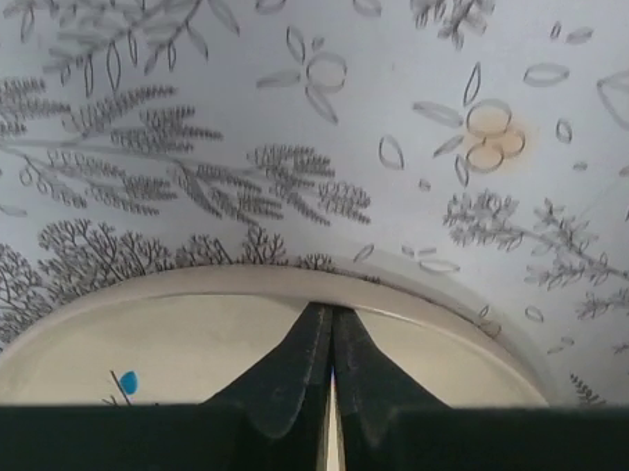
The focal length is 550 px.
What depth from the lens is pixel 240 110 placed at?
12.0 centimetres

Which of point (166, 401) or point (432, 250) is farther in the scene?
point (166, 401)

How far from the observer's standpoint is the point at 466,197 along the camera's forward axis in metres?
0.132

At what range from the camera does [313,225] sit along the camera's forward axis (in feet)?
0.460

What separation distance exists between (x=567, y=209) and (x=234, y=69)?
0.281 feet

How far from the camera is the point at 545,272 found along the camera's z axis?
0.480 feet

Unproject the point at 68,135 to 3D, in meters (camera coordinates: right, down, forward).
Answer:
(-0.056, -0.023, 0.127)

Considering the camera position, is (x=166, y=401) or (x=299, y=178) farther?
(x=166, y=401)

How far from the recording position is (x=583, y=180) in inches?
4.98

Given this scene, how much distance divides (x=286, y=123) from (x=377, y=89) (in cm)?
2.2

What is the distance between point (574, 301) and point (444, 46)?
3.43 inches

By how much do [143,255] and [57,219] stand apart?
0.077 ft

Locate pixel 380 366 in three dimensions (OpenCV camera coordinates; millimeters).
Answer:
(12, 23, 95)

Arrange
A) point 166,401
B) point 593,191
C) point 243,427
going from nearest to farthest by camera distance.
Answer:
point 243,427
point 593,191
point 166,401

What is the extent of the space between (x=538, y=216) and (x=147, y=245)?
10.2cm

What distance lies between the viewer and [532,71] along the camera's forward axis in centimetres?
11.0

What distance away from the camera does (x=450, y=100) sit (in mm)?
116

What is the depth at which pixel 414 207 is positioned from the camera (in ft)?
0.441

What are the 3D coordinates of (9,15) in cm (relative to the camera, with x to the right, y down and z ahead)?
(-6.0, -4.3, 11.0)

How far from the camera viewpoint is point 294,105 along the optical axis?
0.119 metres

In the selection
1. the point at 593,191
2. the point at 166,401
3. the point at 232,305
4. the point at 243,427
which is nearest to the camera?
the point at 243,427

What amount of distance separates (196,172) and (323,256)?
0.040 metres

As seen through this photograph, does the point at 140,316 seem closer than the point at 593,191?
No
